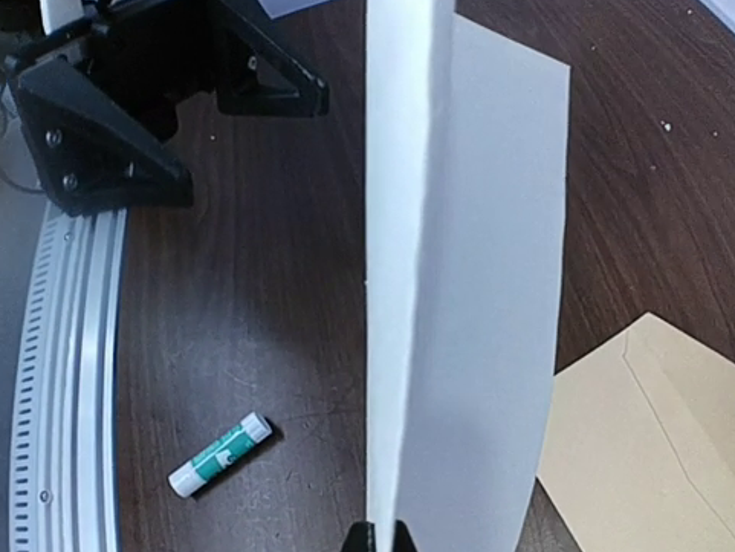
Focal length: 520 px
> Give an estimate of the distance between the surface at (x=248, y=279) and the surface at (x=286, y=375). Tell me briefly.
I'd say 9.4cm.
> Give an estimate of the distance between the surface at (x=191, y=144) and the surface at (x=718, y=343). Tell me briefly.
I'd say 52.2cm.
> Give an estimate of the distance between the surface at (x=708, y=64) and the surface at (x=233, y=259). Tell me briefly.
I'd say 51.0cm.
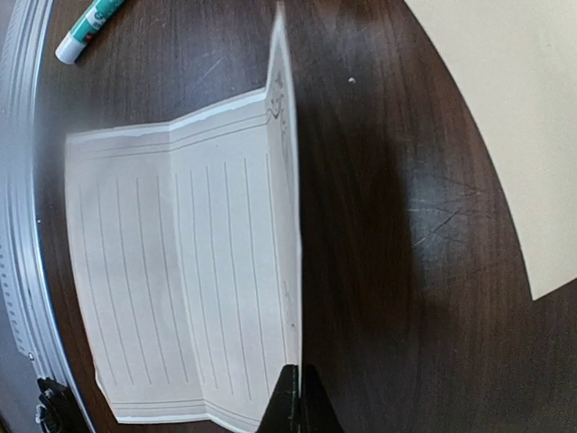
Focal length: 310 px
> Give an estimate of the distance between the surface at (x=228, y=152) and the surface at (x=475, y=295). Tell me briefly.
I'd say 13.7cm.
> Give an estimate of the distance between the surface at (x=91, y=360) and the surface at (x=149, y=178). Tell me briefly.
I'd say 17.1cm.
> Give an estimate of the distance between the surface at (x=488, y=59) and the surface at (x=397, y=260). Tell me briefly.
I'd say 10.6cm.
